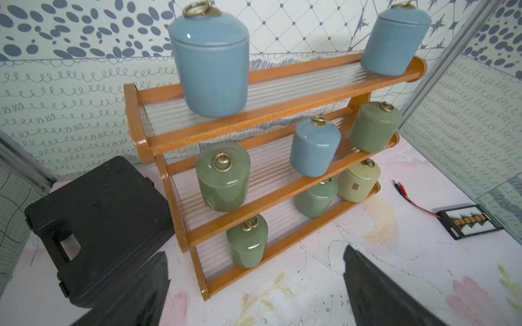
fingertip-to-light blue tea canister at (209, 35) distance - 16.1cm
fingertip-to-bottom-tier sage green canister at (247, 237) distance - 23.0cm
